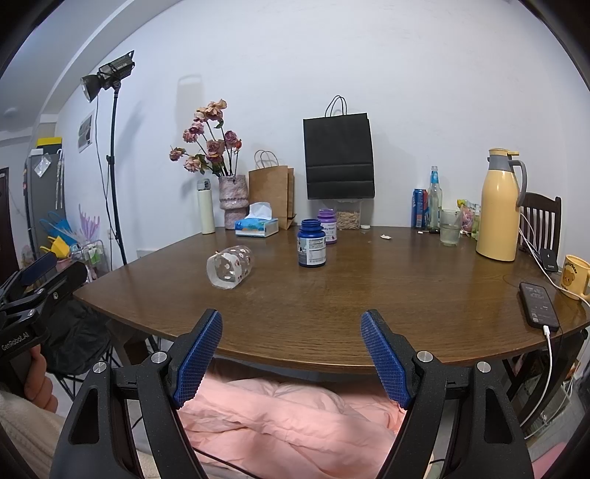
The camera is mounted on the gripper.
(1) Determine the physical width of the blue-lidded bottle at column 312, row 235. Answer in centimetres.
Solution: Around 6.0 centimetres, I'd say.
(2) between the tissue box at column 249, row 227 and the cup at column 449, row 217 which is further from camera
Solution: The more distant is the tissue box.
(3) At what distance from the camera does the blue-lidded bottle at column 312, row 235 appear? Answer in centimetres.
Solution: I'd say 47.7 centimetres.
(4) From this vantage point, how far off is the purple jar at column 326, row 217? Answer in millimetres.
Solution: Somewhere near 656 millimetres.
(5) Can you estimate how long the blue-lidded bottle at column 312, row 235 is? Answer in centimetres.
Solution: 10.3 centimetres or so.
